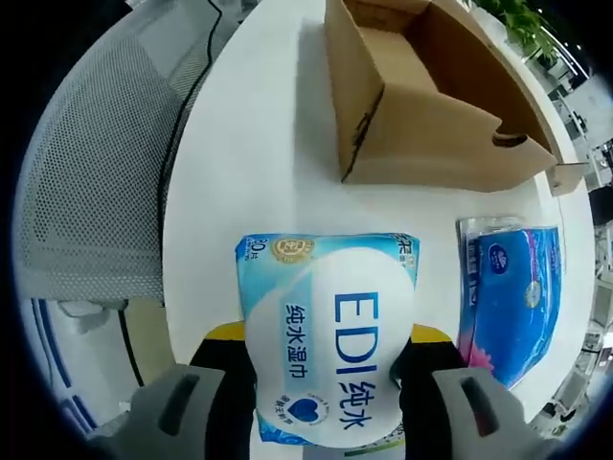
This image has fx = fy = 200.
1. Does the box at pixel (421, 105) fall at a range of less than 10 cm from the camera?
Yep
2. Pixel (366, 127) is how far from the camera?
~7.4 cm
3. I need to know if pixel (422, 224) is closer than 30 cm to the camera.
Yep
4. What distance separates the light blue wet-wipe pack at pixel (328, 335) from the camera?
~7.3 cm
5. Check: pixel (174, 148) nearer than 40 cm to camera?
Yep
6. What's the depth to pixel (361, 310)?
~7.6 cm
